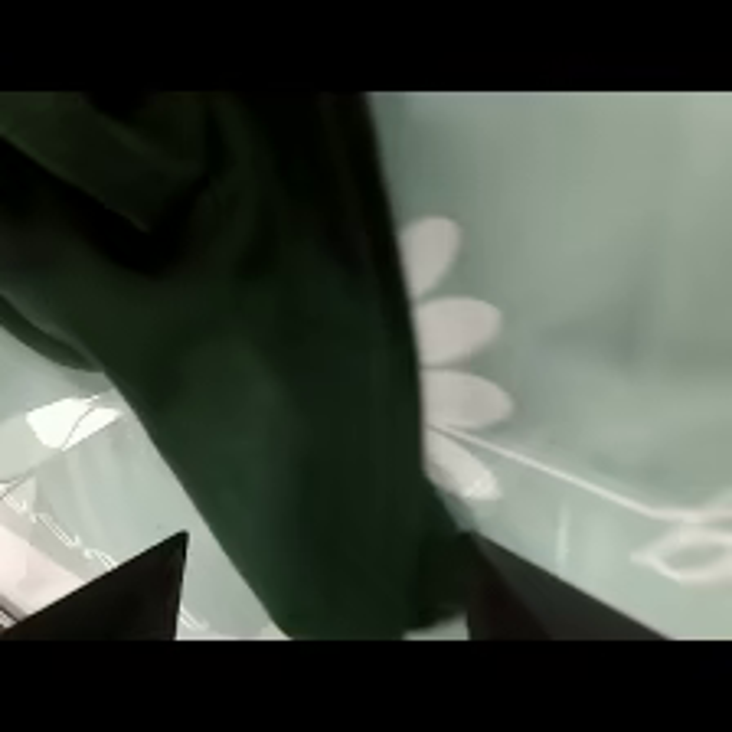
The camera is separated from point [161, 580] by 0.168 meters.
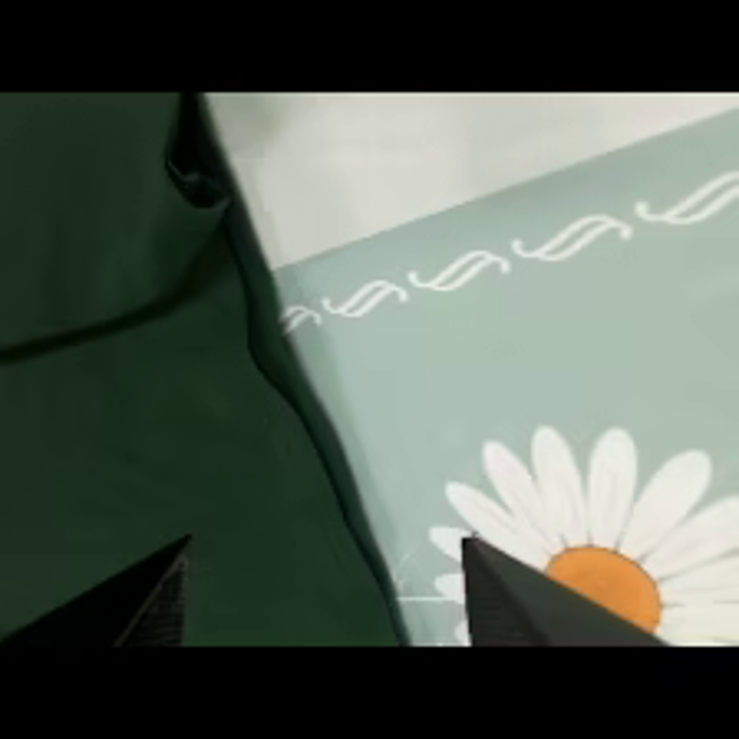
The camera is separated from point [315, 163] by 0.251 meters.
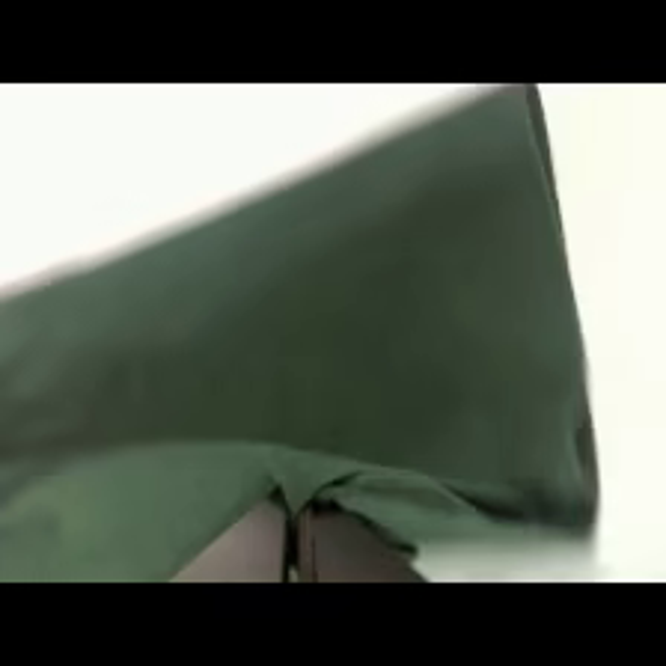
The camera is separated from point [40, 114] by 0.429 meters.
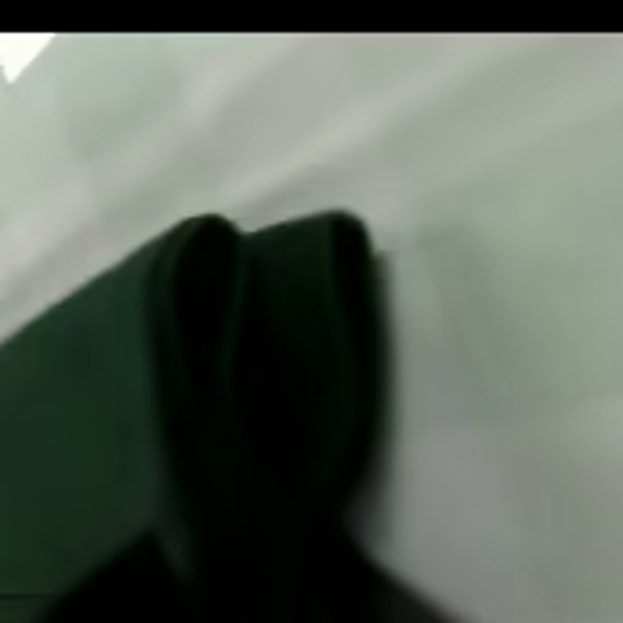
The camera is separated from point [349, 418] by 0.139 meters.
